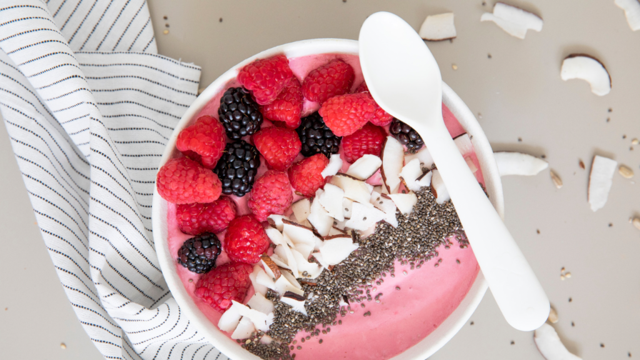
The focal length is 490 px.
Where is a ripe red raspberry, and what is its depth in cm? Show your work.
Position in the image: (187, 182)
Edges: (157, 177), (221, 189)
Span in the image = sqrt((221 - 157)**2 + (189 - 177)**2) = 65 px
Physical span ~ 2.5 cm
Depth = focal length * physical span / span in the image = 490 * 2.5 / 65 = 18.8 cm
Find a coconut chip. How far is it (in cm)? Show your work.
Position in the image: (587, 72)
Edges: (564, 60), (610, 85)
Span in the image = sqrt((610 - 564)**2 + (85 - 60)**2) = 52 px
Physical span ~ 2.6 cm
Depth = focal length * physical span / span in the image = 490 * 2.6 / 52 = 24.5 cm
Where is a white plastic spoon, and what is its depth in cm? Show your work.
Position in the image: (423, 112)
Edges: (372, 15), (535, 327)
Span in the image = sqrt((535 - 372)**2 + (327 - 15)**2) = 352 px
Physical span ~ 13.3 cm
Depth = focal length * physical span / span in the image = 490 * 13.3 / 352 = 18.5 cm
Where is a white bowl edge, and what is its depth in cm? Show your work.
Position in the image: (302, 51)
Edges: (152, 220), (502, 197)
Span in the image = sqrt((502 - 152)**2 + (220 - 197)**2) = 351 px
Physical span ~ 14.3 cm
Depth = focal length * physical span / span in the image = 490 * 14.3 / 351 = 20.0 cm
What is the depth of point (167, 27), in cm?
24.4
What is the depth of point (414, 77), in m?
0.191
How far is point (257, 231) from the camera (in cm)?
19.9
